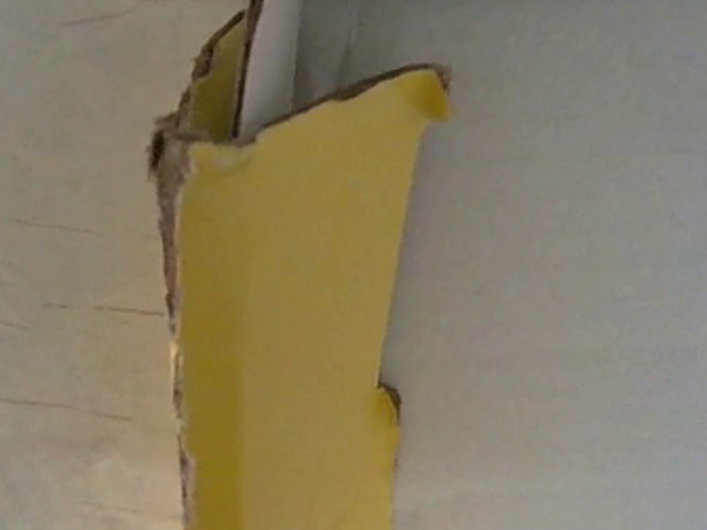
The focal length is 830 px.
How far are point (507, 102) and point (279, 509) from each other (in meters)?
0.045

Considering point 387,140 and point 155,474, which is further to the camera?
point 155,474

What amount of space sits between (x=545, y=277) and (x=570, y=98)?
0.020 m

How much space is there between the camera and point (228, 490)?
0.066 meters

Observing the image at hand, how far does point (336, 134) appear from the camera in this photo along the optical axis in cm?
6.6

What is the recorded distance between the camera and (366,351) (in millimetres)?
86

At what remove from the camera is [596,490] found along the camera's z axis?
0.357ft

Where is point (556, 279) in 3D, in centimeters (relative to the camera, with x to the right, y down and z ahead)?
(2.2, 0.2, 9.4)

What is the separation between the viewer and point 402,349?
3.79 inches

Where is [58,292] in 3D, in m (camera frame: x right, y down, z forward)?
(-0.033, 0.003, 0.089)

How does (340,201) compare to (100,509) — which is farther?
(100,509)

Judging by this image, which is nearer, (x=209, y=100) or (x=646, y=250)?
(x=209, y=100)

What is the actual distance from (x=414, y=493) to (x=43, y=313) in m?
0.052

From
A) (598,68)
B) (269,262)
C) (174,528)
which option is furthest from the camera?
(174,528)

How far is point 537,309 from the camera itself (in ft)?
0.313

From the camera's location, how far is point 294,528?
0.079 meters

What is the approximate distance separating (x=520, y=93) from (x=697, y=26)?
0.056 ft

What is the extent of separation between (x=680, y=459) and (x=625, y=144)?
4.4cm

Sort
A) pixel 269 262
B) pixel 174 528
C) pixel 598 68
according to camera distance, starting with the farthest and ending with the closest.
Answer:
pixel 174 528 > pixel 598 68 > pixel 269 262

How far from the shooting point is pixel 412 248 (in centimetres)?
9.1

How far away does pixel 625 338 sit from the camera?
98 millimetres

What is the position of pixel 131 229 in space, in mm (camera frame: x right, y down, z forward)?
(-24, -4, 86)
